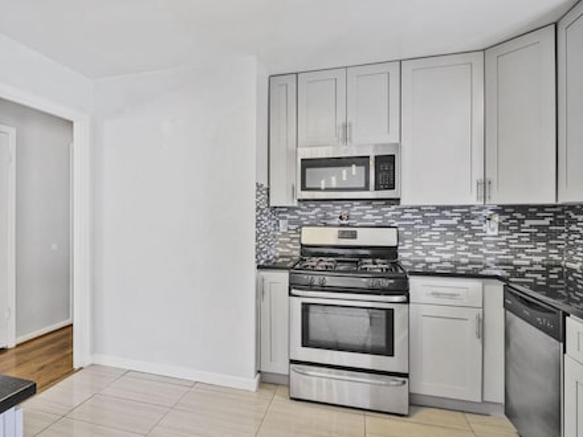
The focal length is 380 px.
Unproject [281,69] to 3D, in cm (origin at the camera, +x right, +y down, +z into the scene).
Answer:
(-9, -118, 303)

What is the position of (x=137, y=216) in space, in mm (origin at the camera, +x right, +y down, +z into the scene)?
(-1291, -17, 3046)

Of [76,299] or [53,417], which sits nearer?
[53,417]

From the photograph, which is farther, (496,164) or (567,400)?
(496,164)

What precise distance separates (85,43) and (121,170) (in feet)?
3.37

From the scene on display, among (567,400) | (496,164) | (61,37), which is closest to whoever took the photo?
(567,400)

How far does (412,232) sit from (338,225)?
0.58 metres

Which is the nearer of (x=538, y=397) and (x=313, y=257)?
(x=538, y=397)

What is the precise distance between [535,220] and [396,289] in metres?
1.25

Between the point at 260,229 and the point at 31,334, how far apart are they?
271 centimetres

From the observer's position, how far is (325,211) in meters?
3.34

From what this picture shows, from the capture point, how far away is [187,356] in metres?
2.97

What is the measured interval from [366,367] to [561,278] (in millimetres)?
1429

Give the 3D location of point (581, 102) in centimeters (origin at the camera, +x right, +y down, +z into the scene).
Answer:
(152, -62, 225)

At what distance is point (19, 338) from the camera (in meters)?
3.48

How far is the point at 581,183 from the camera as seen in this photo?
2.25m

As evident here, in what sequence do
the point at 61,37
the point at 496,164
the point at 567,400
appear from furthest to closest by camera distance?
the point at 496,164
the point at 61,37
the point at 567,400

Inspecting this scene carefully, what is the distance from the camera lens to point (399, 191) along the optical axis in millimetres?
2985

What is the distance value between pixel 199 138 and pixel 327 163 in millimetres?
1025

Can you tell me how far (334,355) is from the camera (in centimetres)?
270

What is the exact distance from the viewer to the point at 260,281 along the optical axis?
2902mm

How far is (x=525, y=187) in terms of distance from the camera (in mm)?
2652

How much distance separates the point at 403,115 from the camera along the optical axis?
2970mm
